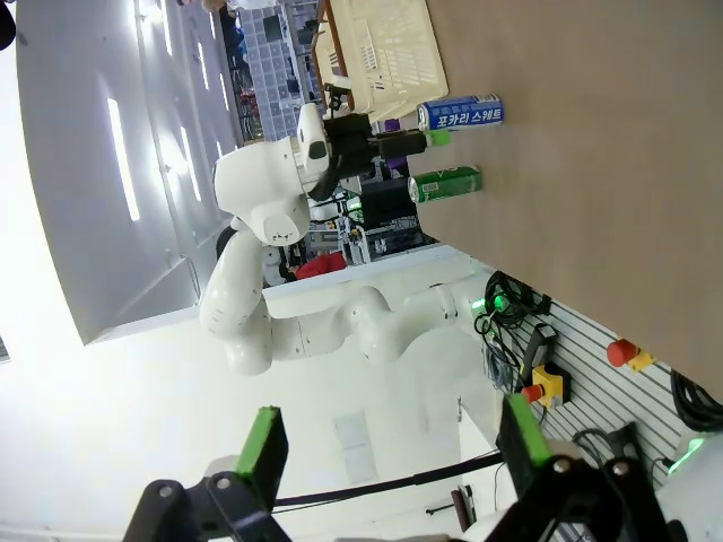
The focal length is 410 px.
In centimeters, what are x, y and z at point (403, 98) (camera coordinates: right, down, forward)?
(8.3, -35.4, 73.7)

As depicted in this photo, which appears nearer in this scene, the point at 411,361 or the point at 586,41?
the point at 586,41

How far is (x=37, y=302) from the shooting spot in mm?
1741

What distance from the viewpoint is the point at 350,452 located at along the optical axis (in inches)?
90.45

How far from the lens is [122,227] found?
8.902 ft

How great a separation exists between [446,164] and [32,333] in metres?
2.331

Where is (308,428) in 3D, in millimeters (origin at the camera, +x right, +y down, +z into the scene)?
(-296, 841, 2201)

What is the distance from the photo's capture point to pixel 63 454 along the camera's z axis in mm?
2001

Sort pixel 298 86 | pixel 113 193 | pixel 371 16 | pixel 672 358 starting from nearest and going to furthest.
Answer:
pixel 672 358
pixel 371 16
pixel 113 193
pixel 298 86

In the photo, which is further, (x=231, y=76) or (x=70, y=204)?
(x=231, y=76)

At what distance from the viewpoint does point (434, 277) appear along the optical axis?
7.009 ft

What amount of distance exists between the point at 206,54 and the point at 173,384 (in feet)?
20.905

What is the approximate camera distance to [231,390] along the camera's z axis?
2.063 meters

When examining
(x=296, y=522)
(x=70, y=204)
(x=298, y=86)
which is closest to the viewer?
(x=70, y=204)

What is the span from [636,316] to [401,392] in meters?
1.918

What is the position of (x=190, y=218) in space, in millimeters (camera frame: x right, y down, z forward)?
(-2068, -753, 4607)

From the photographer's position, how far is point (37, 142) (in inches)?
64.24

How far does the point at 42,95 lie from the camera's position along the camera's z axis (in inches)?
65.16

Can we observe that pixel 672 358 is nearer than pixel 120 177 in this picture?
Yes

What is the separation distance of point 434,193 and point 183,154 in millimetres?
4783

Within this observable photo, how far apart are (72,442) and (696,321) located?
2.922 meters

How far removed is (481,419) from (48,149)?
99.02 inches

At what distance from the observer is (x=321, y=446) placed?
2.250 metres
